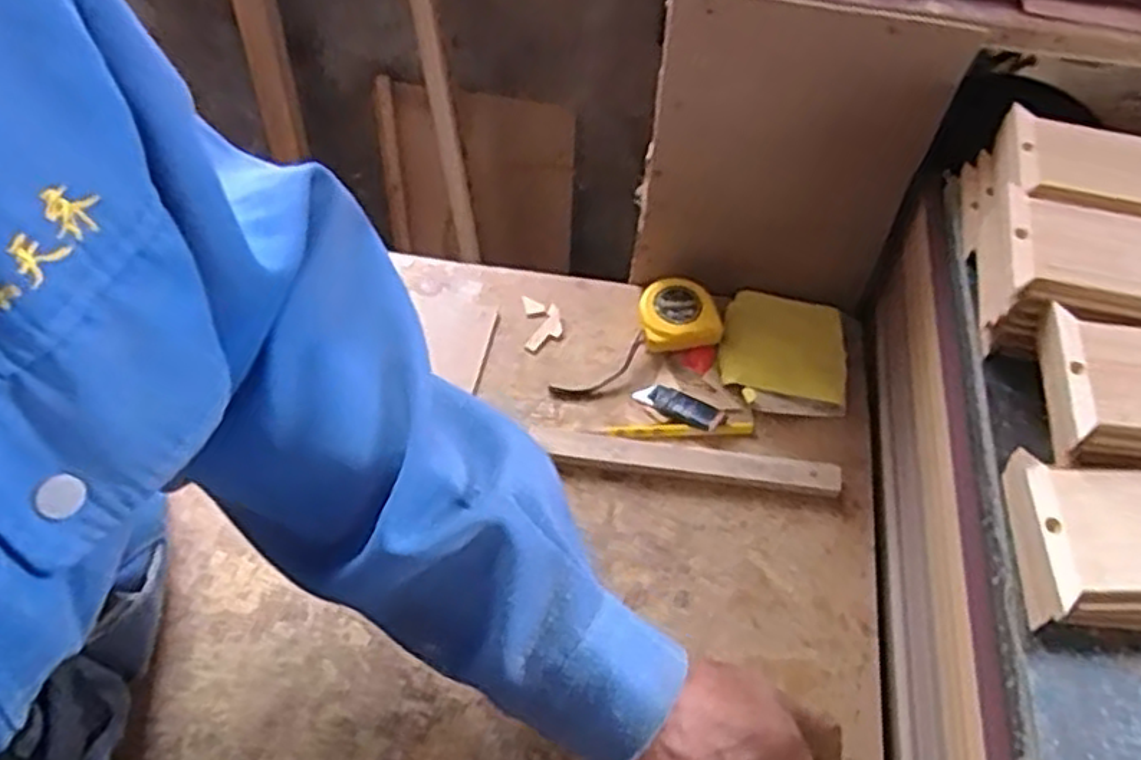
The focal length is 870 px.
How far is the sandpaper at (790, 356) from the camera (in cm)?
64.8
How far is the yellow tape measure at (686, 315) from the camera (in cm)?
64.3
